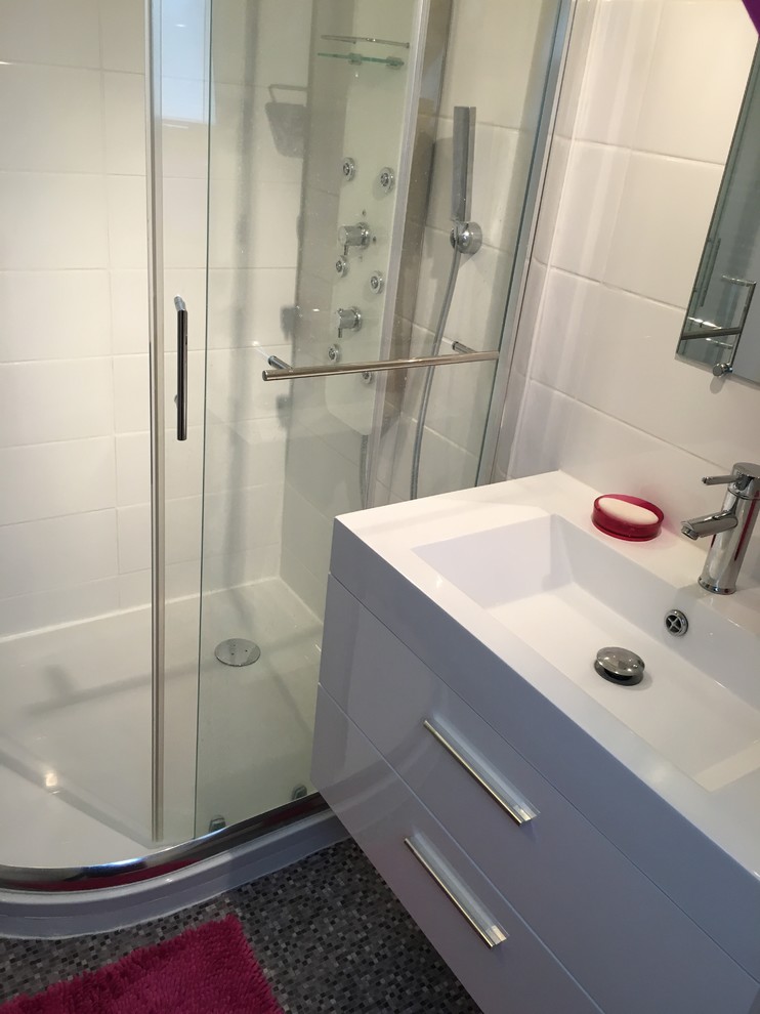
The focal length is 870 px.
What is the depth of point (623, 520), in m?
1.36
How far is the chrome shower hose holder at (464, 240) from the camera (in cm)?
155.1
